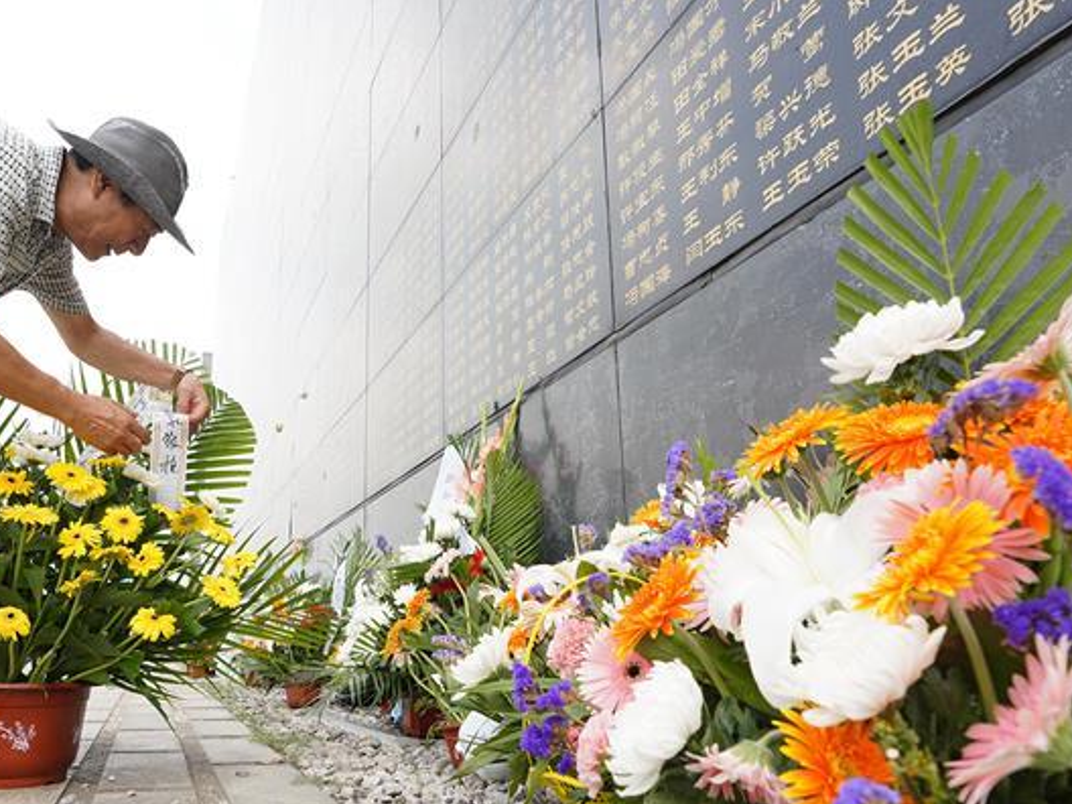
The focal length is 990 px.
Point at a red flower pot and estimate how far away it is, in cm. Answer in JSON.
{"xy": [19, 731], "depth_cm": 124.8}
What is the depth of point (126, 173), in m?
1.235
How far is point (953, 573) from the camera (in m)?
0.528
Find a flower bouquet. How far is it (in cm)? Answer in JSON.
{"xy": [9, 585], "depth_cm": 126.3}
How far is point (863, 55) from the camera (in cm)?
105.0
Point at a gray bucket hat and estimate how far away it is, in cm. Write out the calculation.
Position in the image: (139, 167)
Edges: (49, 120), (191, 246)
Size in pixels = sqrt((191 - 49)^2 + (246 - 120)^2) = 190 px
True size: about 24.3 cm
Depth = focal length * true size / size in pixels = 990 * 24.3 / 190 = 126.6 cm
